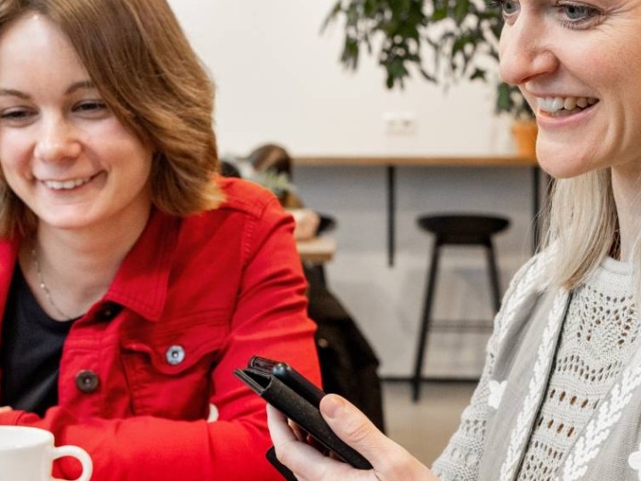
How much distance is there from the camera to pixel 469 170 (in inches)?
292

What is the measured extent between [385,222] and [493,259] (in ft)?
2.08

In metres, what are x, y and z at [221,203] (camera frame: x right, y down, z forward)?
(-0.11, -0.04, 1.58)

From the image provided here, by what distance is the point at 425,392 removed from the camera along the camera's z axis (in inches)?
284

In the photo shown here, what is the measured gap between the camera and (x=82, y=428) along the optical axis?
1.36 meters

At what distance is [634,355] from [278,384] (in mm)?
271

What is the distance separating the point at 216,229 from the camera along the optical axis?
1579 millimetres

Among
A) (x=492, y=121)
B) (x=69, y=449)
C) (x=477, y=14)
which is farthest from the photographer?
(x=492, y=121)

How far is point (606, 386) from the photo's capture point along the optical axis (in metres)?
1.15

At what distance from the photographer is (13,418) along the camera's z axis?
1341 millimetres

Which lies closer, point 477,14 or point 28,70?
point 28,70

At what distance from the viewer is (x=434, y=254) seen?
7.07m

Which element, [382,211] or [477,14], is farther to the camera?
[382,211]

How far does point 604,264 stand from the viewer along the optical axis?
1.26 meters

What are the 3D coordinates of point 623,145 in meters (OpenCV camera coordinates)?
(0.22, -0.07, 1.10)

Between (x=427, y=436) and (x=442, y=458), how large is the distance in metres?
4.44

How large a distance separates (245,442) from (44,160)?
34 cm

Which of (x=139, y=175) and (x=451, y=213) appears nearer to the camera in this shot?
(x=139, y=175)

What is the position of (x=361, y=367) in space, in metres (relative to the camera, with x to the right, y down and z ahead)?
(0.05, 0.17, 1.91)

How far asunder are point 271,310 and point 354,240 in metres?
5.92

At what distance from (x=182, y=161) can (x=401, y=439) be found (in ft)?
13.9

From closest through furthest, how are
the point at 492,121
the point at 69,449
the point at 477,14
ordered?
1. the point at 69,449
2. the point at 477,14
3. the point at 492,121

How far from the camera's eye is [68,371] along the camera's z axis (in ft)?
4.88
